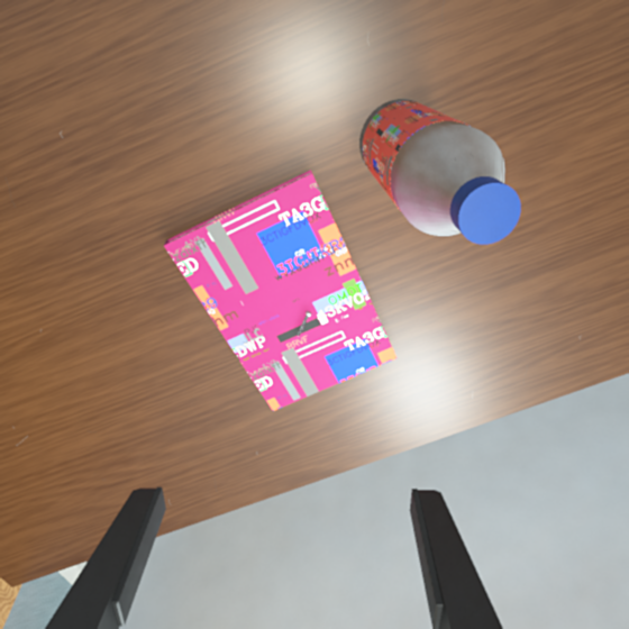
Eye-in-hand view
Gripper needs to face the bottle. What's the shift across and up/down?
Right: 70 millimetres and up: 58 millimetres.
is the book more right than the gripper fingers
No.
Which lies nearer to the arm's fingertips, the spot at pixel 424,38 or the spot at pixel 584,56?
The spot at pixel 424,38.
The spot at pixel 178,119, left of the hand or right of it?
Left.
